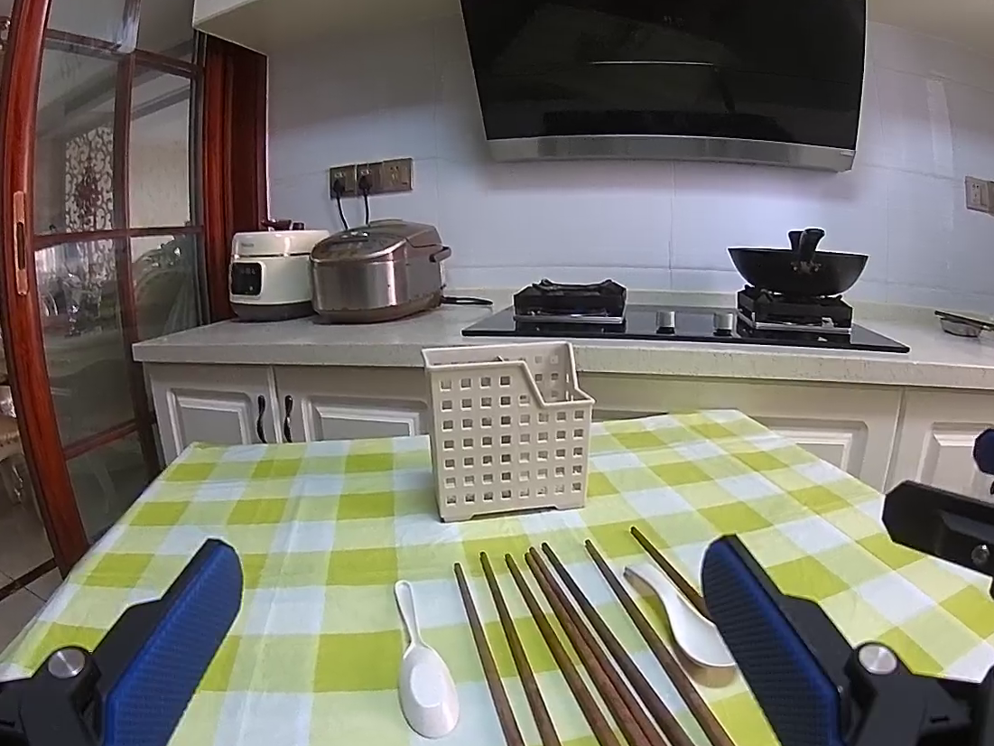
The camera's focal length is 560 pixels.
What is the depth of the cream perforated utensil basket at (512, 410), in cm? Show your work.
Actual size ≈ 14.5 cm
Opposite edges: (430, 436), (591, 423)
Size in the image = √((591 - 430)² + (436 - 423)²) = 162 px
Distance = focal length × actual size / size in the image = 560 × 14.5 / 162 = 50.1 cm
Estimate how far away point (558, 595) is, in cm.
37.9
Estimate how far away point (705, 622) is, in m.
0.320
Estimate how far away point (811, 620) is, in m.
0.077
